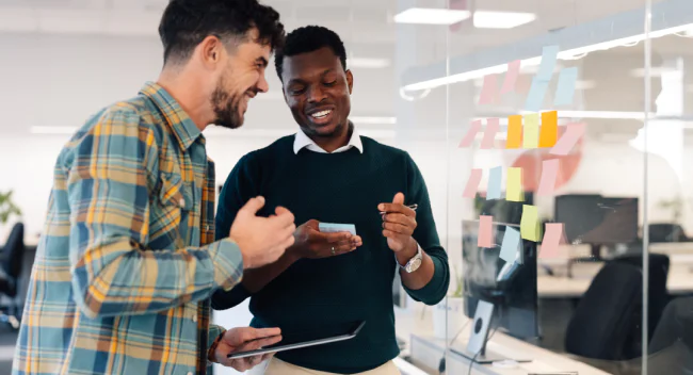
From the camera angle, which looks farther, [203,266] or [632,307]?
[632,307]

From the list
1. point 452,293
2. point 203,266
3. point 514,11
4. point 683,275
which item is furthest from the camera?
point 452,293

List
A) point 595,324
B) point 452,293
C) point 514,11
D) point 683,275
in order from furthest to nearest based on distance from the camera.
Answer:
point 452,293, point 514,11, point 595,324, point 683,275

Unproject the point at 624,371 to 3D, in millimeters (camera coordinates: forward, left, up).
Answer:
(2135, -794, -526)

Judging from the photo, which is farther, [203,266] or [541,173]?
[541,173]

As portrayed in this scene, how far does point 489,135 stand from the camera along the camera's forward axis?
9.20 ft

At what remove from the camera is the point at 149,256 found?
110 cm

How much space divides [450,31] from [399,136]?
3.50 ft

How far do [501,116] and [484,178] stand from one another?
287mm

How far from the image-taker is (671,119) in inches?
76.3

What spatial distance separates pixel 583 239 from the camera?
2203 mm

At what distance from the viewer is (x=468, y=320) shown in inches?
120

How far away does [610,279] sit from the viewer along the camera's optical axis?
2121 millimetres

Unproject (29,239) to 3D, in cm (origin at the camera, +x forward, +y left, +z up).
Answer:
(648, 275, -45)

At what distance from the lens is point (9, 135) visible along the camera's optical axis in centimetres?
639

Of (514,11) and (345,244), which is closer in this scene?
(345,244)

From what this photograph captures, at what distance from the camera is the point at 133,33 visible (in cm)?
628

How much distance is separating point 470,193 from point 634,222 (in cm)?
104

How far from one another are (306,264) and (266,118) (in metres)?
4.35

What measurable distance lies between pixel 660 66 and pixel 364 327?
3.38 feet

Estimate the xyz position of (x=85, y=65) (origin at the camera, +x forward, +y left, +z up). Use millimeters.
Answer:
(6328, 2210, 1035)

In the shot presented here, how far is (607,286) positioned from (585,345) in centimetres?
28

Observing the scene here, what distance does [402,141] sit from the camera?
13.6ft
